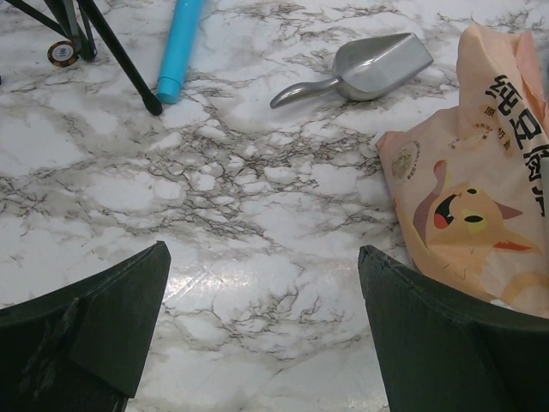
Q: Horizontally, does moving the gripper right lead away from the silver scoop at [369, 69]?
(A) Yes
(B) No
A: (B)
Q: Please say whether the silver scoop at [369, 69] appears left or right of the blue tube at [178, 47] in the photo.
(A) right
(B) left
A: (A)
